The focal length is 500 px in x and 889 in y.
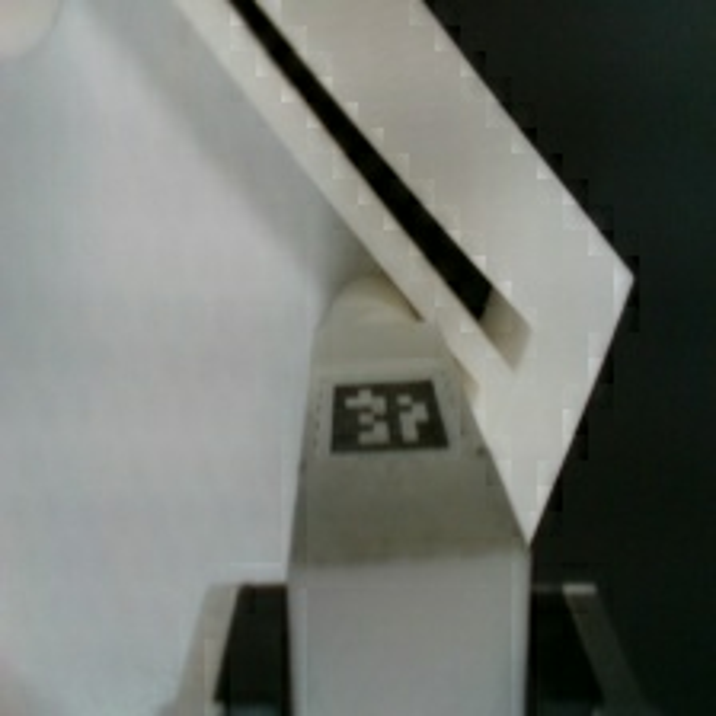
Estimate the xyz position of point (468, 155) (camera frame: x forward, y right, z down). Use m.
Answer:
(0.120, 0.025, -0.026)

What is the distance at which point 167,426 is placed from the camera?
15.0 cm

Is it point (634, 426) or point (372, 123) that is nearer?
point (372, 123)

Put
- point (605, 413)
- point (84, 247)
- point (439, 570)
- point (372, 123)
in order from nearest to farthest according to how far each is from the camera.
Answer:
point (439, 570) < point (372, 123) < point (84, 247) < point (605, 413)

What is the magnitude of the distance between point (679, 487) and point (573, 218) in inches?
3.43

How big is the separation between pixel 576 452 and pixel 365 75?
10.3 centimetres

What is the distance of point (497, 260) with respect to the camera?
4.90 inches

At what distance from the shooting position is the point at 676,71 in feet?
0.496

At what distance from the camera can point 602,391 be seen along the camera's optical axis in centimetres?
16.5

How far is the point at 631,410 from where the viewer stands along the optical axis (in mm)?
167

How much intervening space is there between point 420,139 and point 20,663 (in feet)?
0.492

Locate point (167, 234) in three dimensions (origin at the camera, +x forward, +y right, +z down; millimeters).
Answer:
(141, -54, -18)

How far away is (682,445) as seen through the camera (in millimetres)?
171

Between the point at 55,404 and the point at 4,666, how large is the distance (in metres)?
0.053

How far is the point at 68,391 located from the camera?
0.476ft

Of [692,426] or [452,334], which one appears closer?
[452,334]

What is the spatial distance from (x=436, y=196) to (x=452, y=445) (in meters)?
0.051

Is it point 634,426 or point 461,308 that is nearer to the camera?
point 461,308

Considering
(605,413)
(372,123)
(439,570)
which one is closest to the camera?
(439,570)

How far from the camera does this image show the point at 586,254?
0.127 metres

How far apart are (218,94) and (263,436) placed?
0.057 m

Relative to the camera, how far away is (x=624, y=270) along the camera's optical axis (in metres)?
0.129

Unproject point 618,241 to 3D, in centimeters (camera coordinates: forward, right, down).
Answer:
(15.7, 7.9, -1.9)
